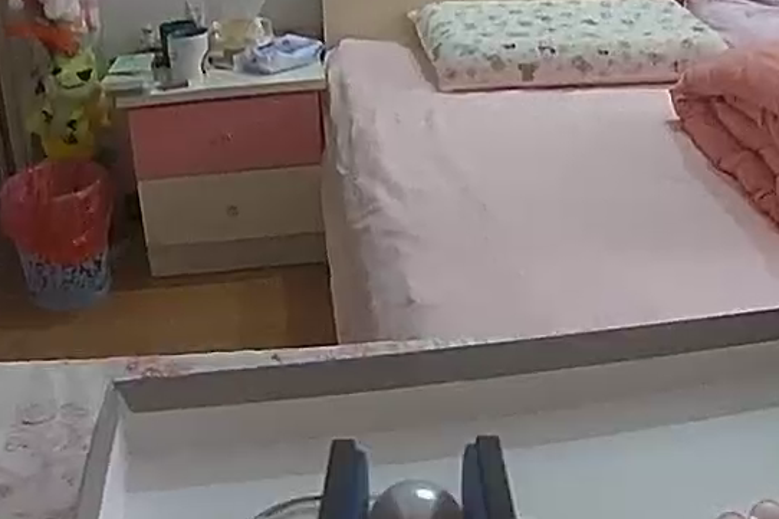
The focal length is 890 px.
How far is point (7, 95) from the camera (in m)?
2.058
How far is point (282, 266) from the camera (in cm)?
206.2
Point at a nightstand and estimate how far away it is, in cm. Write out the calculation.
Location: (222, 154)
Edge pixels: (219, 70), (237, 268)
Size in pixels = √((237 - 219)² + (268 - 70)²) = 199 px
Actual size ≈ 46.2 cm
Distance = focal length × actual size / size in pixels = 890 × 46.2 / 199 = 206.6 cm
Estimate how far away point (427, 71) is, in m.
1.899
